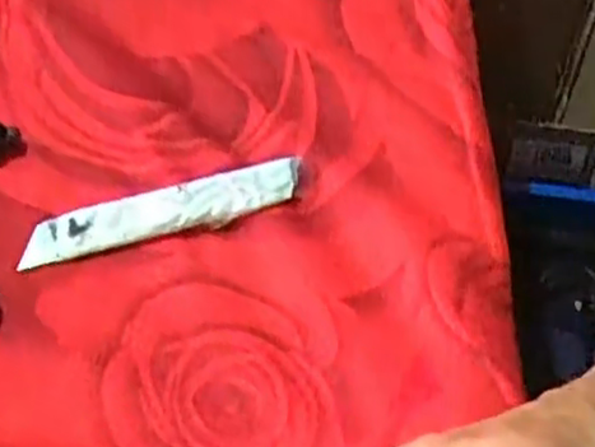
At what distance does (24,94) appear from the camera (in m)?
0.353

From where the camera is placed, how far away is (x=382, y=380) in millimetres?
279

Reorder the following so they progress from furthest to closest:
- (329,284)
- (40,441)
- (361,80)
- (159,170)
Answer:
(361,80)
(159,170)
(329,284)
(40,441)

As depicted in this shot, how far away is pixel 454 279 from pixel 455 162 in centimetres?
5.7

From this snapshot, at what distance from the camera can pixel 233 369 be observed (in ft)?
0.915

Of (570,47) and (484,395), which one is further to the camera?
(570,47)

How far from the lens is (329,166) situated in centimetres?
33.4

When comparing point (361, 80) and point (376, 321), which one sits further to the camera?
point (361, 80)

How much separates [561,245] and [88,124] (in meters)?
0.448

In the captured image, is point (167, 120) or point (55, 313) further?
point (167, 120)

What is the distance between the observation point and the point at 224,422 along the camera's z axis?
269 millimetres

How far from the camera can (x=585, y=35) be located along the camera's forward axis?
0.837m

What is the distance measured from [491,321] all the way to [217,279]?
0.310ft

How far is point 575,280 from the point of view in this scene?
2.286 ft

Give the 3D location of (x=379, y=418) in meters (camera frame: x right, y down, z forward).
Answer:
(0.026, 0.061, 0.272)

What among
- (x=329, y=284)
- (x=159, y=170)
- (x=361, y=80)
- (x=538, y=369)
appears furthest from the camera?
(x=538, y=369)

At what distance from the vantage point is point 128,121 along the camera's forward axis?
341 millimetres

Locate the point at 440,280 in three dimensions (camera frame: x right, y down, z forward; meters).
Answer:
(0.050, 0.020, 0.301)

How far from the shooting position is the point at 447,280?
0.301 m

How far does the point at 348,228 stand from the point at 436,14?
0.407 feet

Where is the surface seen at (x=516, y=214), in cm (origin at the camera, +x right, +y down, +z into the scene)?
(17.0, -0.7, 67.1)

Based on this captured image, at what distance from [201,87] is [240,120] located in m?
0.026

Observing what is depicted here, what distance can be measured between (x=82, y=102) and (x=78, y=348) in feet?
0.371
